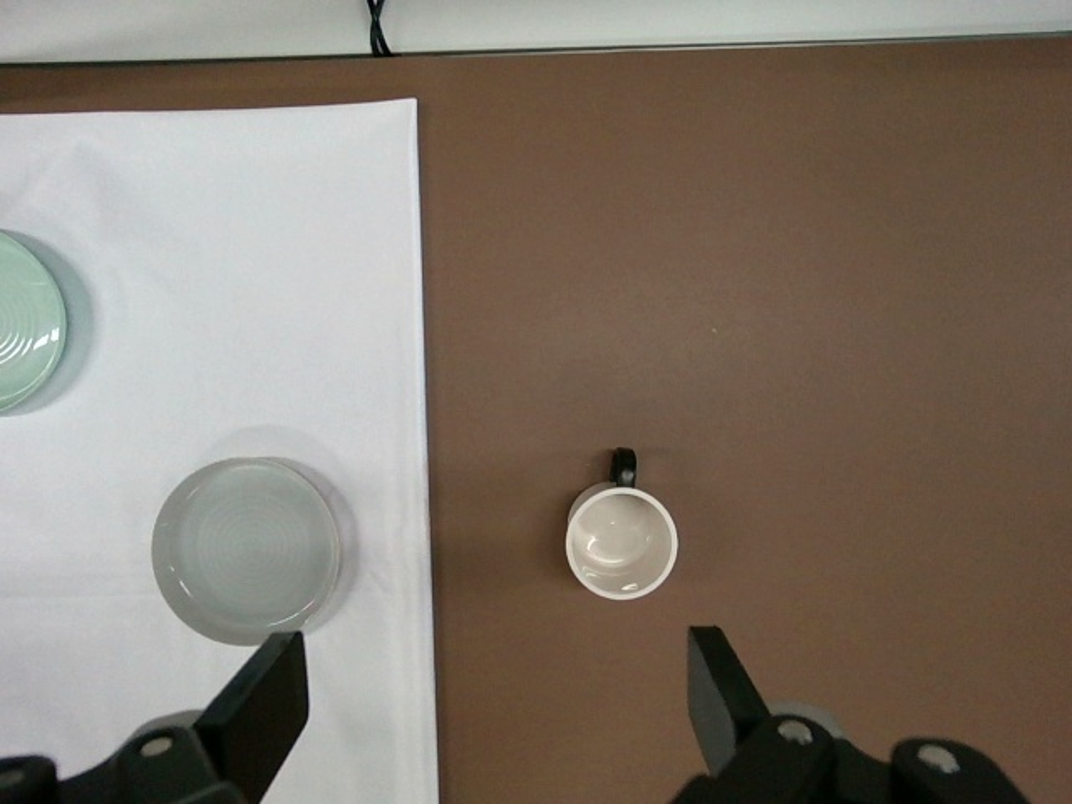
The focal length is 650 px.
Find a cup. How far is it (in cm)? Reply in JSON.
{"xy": [620, 531], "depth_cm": 63.3}
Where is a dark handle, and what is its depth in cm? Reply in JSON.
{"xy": [623, 464], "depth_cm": 60.5}
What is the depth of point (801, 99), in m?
0.633
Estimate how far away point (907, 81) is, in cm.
63.0
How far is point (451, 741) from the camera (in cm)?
63.8
